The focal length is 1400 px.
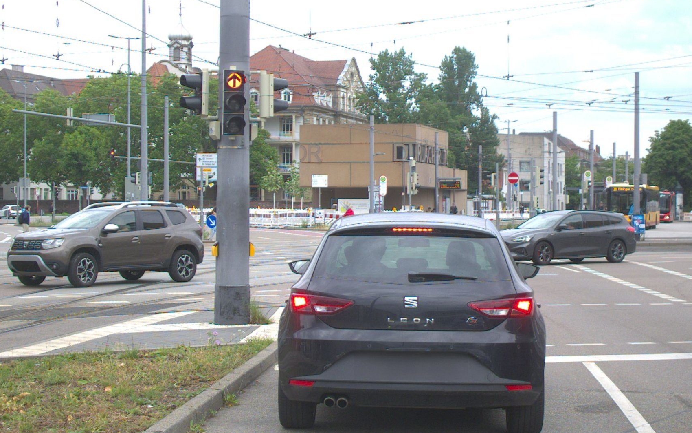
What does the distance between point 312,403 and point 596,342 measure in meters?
7.97

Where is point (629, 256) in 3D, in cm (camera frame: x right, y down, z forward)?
(783, 108, 3865)

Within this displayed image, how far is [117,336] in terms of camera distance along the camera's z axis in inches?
621

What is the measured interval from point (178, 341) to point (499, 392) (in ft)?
23.3

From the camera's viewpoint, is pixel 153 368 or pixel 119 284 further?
pixel 119 284

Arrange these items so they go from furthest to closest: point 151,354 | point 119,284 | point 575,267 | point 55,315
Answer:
1. point 575,267
2. point 119,284
3. point 55,315
4. point 151,354

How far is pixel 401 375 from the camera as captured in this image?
8.57 m

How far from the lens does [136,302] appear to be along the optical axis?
2235 cm

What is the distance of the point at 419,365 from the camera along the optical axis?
28.2 feet

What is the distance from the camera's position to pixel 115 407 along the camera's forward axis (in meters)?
9.32

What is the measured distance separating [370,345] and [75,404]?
226cm

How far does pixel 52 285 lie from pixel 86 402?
59.6 feet

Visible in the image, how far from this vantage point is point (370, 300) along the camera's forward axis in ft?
28.4

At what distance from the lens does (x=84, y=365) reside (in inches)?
475

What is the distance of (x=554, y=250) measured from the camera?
122 feet

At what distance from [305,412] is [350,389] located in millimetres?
553

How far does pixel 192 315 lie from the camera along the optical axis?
19099 mm

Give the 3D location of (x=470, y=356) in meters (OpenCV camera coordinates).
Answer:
(0.75, 0.85, 8.47)

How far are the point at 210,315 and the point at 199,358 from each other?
675cm

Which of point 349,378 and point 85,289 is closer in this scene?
point 349,378

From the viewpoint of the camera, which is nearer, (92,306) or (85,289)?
(92,306)

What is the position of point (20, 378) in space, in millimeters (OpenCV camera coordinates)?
(-2545, 1254, 10860)

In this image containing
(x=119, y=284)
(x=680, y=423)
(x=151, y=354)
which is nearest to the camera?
(x=680, y=423)
